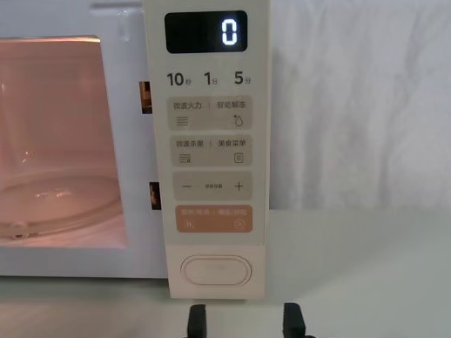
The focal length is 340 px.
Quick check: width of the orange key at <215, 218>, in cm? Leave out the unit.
2.3
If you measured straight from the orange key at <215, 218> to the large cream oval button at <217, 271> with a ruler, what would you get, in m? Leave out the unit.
0.048
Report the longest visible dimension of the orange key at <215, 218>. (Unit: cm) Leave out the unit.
5.8
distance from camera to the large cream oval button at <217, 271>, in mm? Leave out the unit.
281
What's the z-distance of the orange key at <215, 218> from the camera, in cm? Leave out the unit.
26.4
